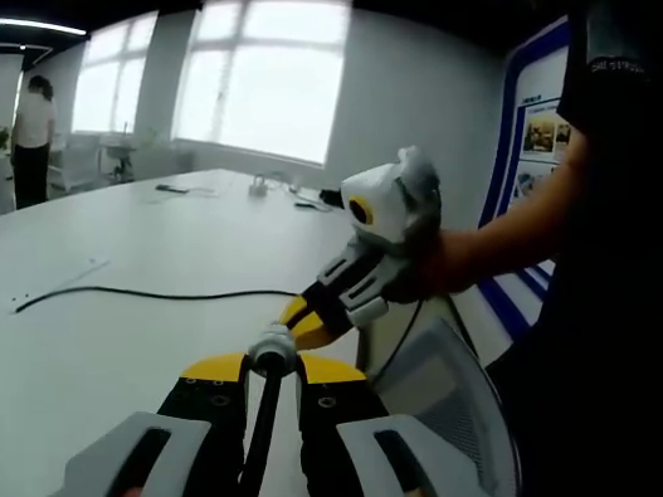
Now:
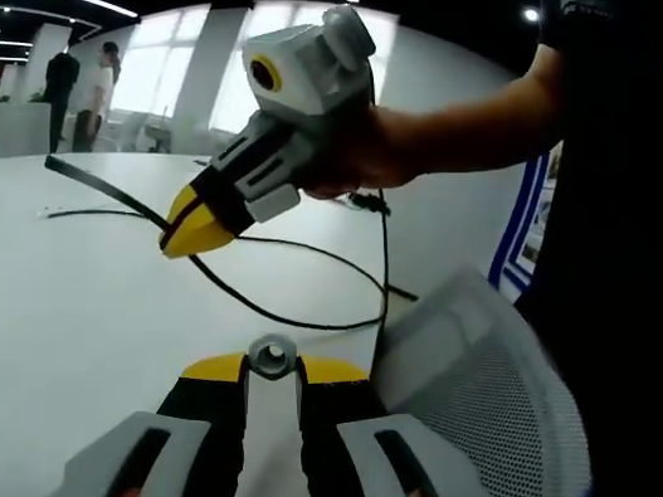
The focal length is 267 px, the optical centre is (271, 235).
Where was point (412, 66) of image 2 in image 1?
[371, 49]
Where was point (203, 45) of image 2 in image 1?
[154, 54]
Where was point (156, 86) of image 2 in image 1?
[113, 102]
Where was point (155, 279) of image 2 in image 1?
[129, 374]
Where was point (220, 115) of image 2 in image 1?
[181, 124]
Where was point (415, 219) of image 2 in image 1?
hidden
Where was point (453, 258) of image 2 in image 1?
hidden
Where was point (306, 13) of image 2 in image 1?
[257, 7]
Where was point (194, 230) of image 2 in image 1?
moved
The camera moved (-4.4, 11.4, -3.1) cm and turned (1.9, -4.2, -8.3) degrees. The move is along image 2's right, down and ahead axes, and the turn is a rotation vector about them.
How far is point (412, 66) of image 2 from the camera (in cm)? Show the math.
Same point in image 1: (371, 49)
Lens distortion: too large to triangulate
Depth ≈ 184.0 cm
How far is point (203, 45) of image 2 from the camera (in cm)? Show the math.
Same point in image 1: (154, 54)
Lens distortion: too large to triangulate
Depth ≈ 283.1 cm
